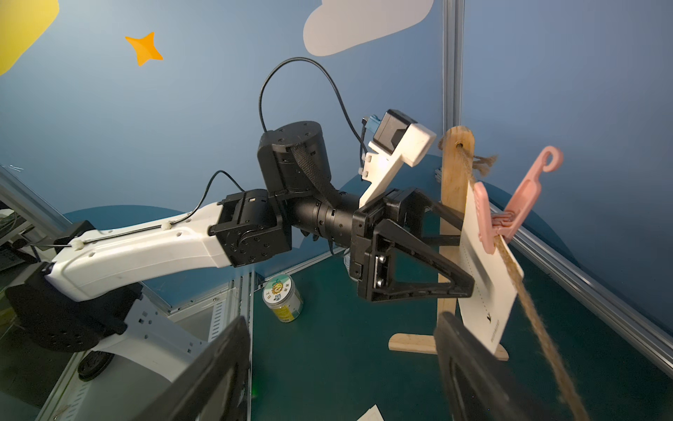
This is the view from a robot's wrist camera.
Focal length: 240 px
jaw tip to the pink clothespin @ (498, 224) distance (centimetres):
13
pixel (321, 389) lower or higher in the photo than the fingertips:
lower
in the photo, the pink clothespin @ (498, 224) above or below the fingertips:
above
